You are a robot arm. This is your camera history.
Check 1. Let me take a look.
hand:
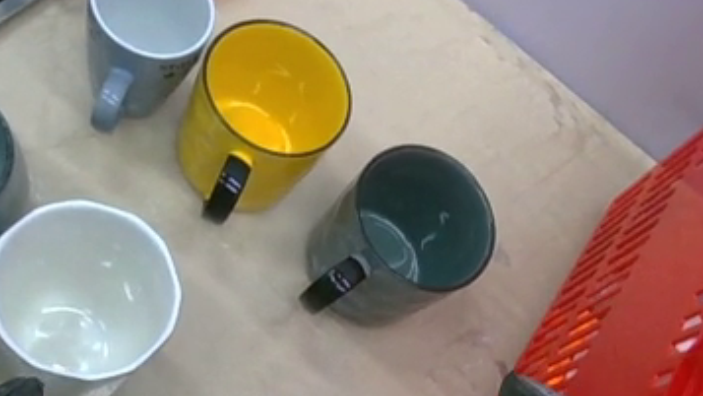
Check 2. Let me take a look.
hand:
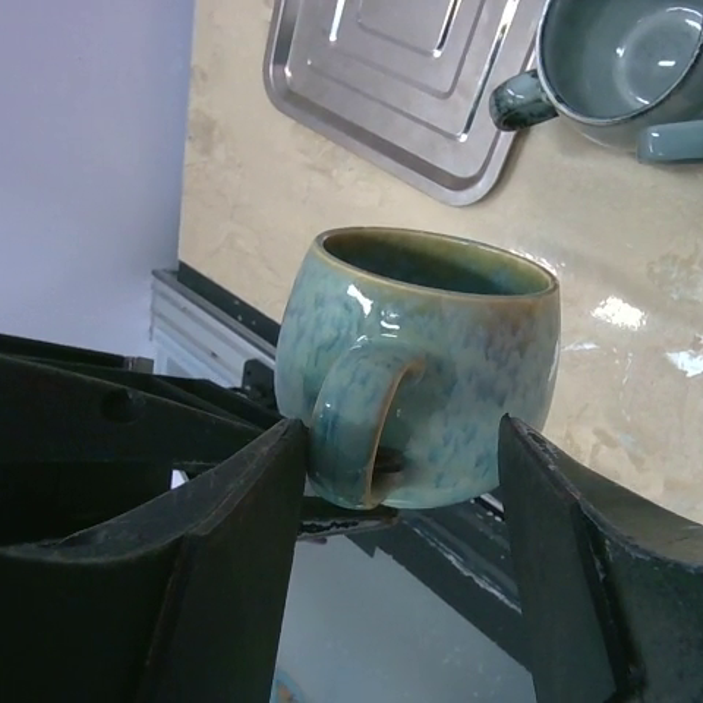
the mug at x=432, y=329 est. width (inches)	3.7
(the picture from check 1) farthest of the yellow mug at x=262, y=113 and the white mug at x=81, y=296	yellow mug
